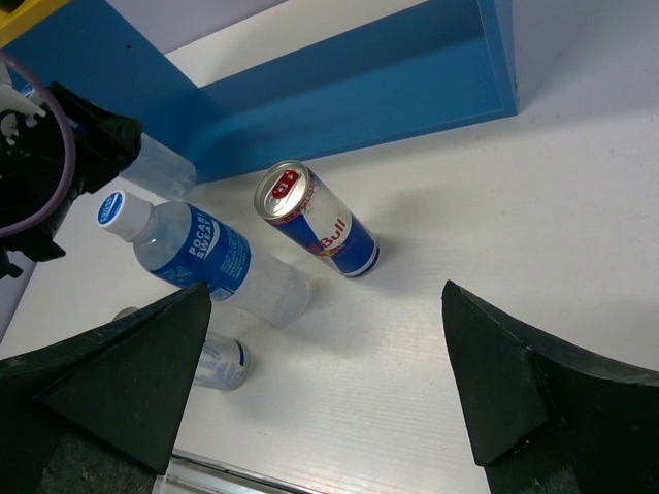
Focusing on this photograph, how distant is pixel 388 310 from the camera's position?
0.370 meters

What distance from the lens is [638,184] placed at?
307mm

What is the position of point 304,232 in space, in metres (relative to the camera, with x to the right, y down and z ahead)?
(-0.019, -0.011, 0.319)

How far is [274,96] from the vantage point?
22.87 inches

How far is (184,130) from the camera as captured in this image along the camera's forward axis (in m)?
0.661

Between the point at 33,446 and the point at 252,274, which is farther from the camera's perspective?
the point at 252,274

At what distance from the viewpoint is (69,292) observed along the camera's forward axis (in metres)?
0.666

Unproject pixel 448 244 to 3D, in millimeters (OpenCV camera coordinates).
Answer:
(108, -2, 367)

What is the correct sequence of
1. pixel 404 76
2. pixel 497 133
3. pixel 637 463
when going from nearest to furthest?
1. pixel 637 463
2. pixel 497 133
3. pixel 404 76

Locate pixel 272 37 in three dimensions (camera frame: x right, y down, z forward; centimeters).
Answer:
(-9.3, -34.3, 66.0)

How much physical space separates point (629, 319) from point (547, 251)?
0.242ft

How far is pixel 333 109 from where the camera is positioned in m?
0.507

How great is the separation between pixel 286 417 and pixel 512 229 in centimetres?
26.5

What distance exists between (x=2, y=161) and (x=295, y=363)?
31.4cm

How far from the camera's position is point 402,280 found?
375mm

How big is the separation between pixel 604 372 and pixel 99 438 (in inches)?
3.84

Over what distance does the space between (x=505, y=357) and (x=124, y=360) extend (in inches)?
3.43

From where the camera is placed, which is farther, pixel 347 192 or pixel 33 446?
pixel 347 192

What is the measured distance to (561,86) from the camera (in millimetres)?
372

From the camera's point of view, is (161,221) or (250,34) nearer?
(161,221)

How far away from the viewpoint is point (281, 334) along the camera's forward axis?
420 mm

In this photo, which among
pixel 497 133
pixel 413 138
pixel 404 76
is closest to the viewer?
pixel 497 133

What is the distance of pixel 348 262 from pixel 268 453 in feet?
0.623
